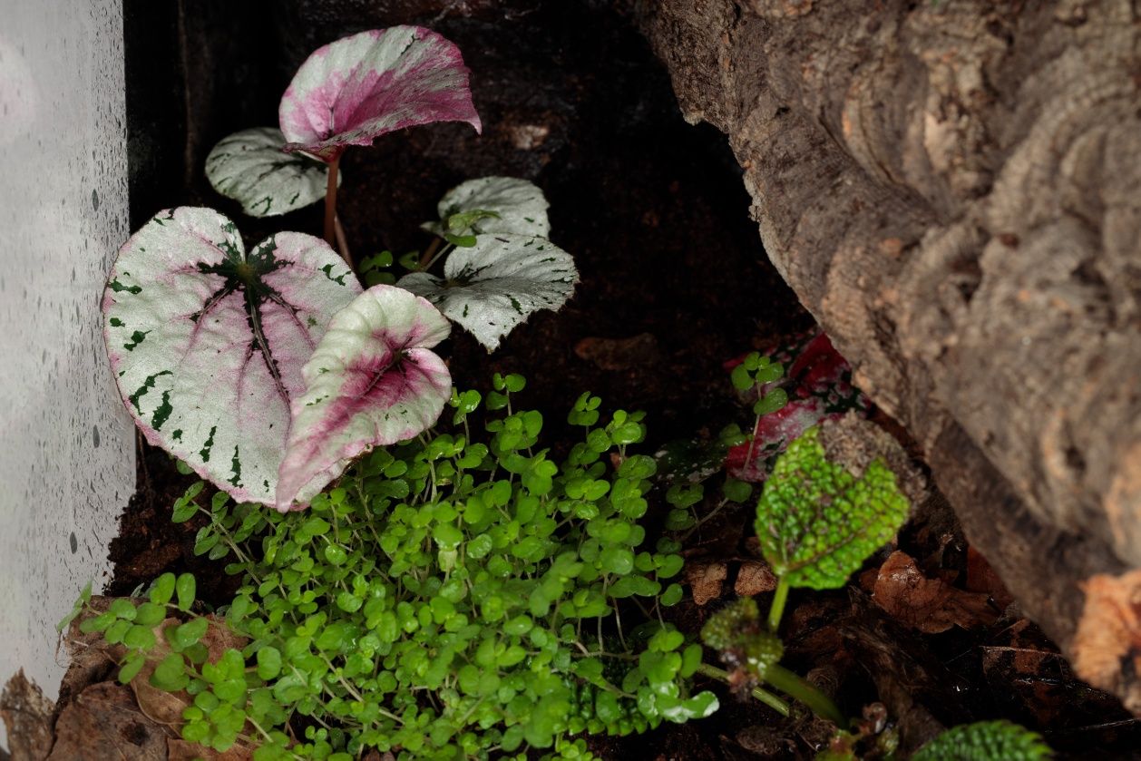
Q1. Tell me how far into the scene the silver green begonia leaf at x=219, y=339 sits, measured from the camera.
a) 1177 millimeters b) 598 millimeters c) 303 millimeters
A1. c)

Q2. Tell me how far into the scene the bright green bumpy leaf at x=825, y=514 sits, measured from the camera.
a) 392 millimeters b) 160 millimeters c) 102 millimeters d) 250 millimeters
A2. d)

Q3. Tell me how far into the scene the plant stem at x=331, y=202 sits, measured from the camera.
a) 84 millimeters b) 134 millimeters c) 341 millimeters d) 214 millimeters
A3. c)

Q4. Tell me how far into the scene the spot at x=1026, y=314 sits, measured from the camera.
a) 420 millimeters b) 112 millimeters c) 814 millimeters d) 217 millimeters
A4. d)

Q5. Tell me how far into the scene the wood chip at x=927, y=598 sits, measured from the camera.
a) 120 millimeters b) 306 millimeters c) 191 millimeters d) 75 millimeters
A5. b)

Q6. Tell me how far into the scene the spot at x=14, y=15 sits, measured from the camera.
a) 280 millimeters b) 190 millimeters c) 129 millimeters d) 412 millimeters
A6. a)

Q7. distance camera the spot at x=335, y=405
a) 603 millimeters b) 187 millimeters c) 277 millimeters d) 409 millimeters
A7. c)

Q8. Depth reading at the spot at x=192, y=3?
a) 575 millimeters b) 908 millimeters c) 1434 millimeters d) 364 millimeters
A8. d)

